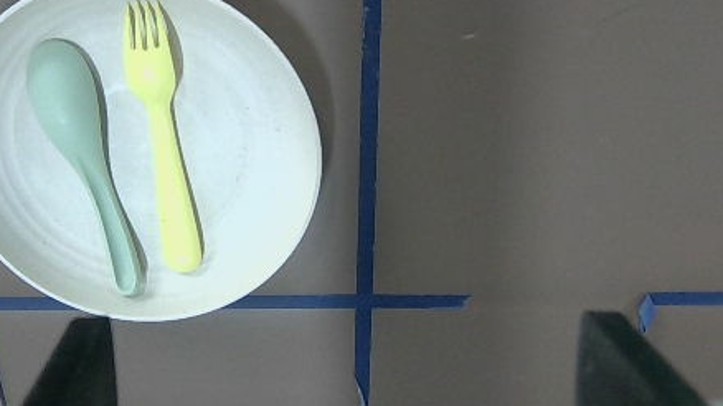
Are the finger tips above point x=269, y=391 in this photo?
yes

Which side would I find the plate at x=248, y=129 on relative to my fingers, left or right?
left

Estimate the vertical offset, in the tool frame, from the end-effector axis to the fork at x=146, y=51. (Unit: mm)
36 up

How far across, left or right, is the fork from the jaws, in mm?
90 left

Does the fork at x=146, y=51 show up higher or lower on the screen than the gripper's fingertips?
higher

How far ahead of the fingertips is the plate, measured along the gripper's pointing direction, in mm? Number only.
266

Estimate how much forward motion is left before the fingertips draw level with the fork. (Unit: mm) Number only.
245

